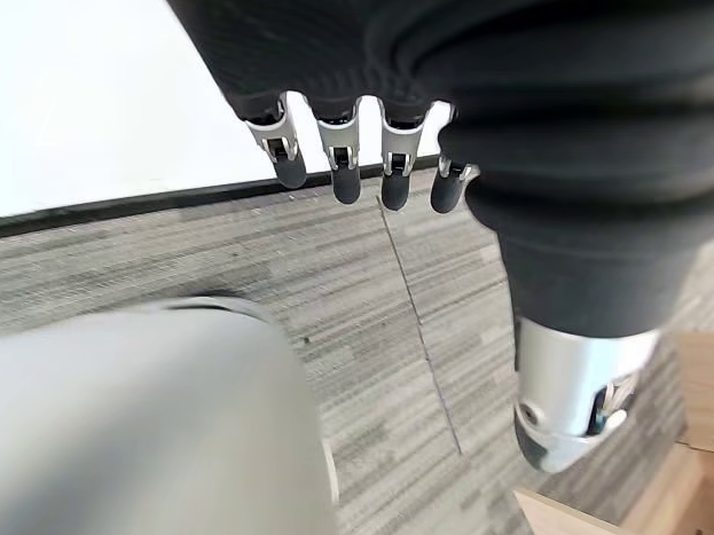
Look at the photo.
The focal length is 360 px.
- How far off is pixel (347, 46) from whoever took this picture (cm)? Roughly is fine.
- It's roughly 7 centimetres from the lens.
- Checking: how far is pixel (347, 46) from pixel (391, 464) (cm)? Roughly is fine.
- approx 72 centimetres
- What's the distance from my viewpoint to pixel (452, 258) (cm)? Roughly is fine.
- About 84 centimetres from the camera.
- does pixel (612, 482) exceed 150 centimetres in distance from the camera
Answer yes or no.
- no
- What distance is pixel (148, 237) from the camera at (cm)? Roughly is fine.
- I'd estimate 57 centimetres.
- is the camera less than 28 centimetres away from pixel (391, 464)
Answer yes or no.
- no
